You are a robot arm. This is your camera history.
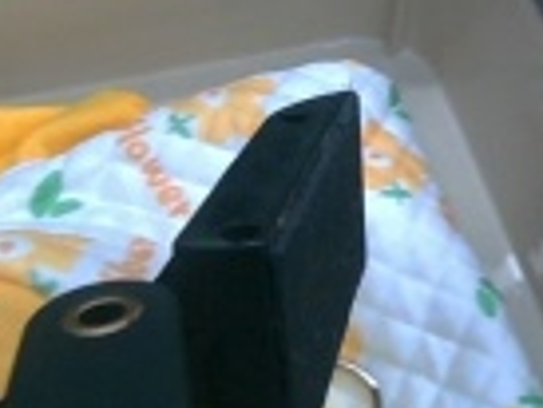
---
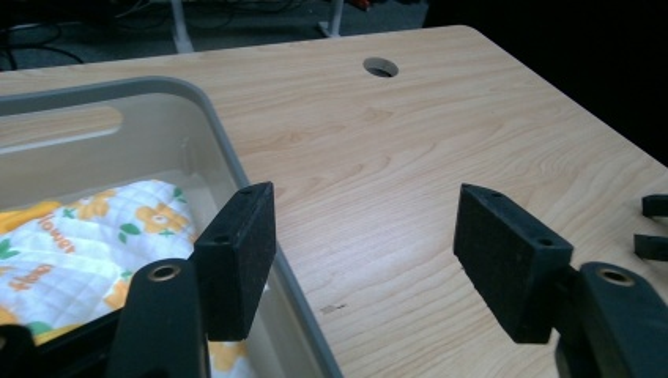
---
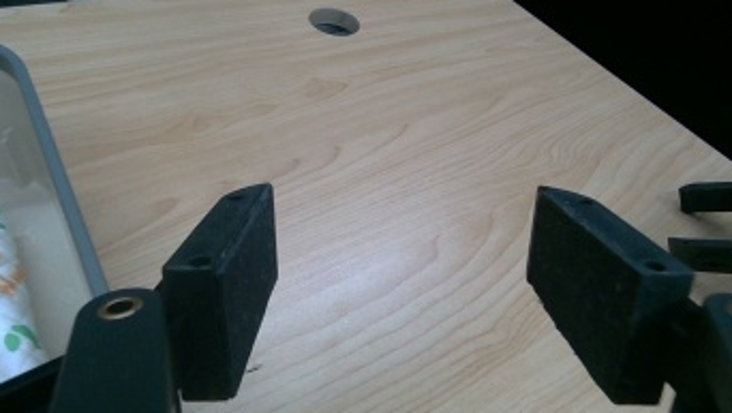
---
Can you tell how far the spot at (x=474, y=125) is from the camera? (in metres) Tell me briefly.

0.386 m from the camera.

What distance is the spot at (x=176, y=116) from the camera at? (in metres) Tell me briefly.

Maybe 0.322 m.

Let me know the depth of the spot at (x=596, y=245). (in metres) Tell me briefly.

Looks like 0.079 m.

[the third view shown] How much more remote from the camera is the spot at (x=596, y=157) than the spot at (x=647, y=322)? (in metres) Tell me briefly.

Around 0.324 m deeper.

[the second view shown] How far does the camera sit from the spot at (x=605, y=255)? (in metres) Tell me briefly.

It's about 0.317 m away.

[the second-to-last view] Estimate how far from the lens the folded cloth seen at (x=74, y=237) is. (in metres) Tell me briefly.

It's 0.206 m away.

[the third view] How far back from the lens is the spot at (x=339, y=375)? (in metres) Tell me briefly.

Roughly 0.234 m.

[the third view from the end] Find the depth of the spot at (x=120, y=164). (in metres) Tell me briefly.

Roughly 0.241 m.

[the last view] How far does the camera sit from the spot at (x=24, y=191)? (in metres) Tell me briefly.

Maybe 0.255 m.

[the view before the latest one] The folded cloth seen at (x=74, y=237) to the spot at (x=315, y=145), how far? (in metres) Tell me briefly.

~0.211 m

